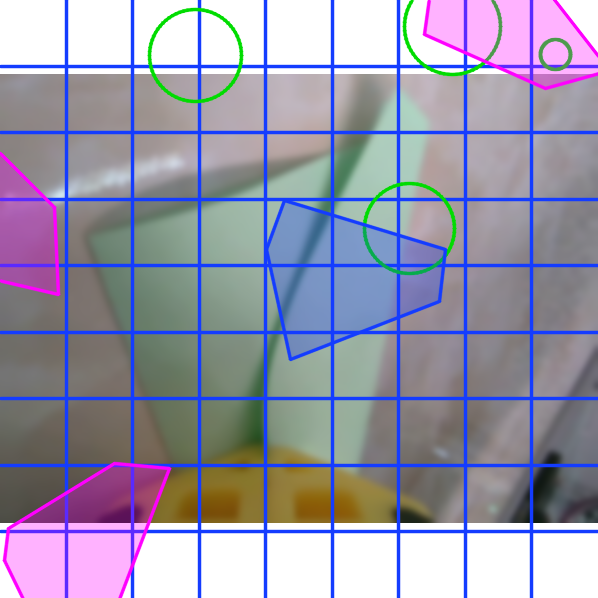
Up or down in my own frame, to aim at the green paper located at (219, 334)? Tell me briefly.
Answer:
Up, toward the green paper located at (219, 334).
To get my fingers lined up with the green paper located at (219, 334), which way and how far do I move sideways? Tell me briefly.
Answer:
Close to 9 millimeters to the left.
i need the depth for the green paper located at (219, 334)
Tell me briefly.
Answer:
Close to 77 millimeters.
